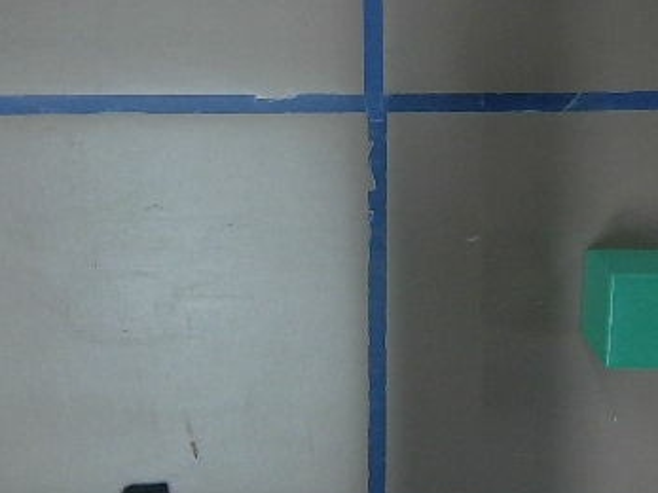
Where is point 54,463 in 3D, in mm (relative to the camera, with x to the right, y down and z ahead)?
(-153, 121, 509)

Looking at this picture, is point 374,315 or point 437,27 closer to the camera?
point 437,27

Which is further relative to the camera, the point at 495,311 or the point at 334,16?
the point at 495,311

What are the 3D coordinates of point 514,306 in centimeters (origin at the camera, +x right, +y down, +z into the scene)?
(10.1, 3.3, 48.0)

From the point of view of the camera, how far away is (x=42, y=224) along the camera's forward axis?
1.553ft

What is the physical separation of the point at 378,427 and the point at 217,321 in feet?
0.35

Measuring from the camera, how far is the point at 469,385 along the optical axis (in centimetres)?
49.2

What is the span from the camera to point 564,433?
1.635 ft

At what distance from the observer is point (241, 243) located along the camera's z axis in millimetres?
474

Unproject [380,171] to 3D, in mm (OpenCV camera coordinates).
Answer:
(27, -40, 462)

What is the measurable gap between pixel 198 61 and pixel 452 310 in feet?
0.62

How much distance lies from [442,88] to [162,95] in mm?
145

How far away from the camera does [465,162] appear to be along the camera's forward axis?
1.509 feet

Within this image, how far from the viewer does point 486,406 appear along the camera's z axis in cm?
49.5

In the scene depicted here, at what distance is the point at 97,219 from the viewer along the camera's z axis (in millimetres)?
472

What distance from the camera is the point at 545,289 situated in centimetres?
47.7

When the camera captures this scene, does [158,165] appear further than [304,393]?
No

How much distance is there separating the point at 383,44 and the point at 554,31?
0.09 metres

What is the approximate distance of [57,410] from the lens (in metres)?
0.50

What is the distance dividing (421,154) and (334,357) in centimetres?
12.2

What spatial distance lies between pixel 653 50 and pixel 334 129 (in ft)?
0.56
